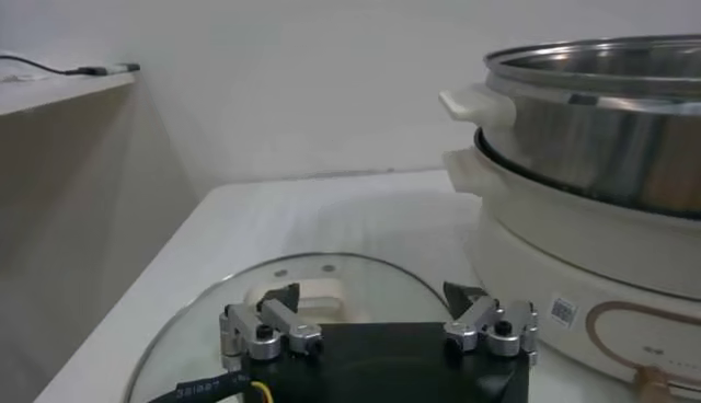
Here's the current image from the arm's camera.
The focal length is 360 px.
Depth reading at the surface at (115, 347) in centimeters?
About 34 centimetres.
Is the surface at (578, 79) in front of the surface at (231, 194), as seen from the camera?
Yes.
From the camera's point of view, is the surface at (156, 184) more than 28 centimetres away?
Yes.
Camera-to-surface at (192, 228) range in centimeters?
About 53 centimetres.
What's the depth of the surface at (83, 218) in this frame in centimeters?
About 72 centimetres.
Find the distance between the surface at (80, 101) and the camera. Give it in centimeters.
About 61 centimetres.
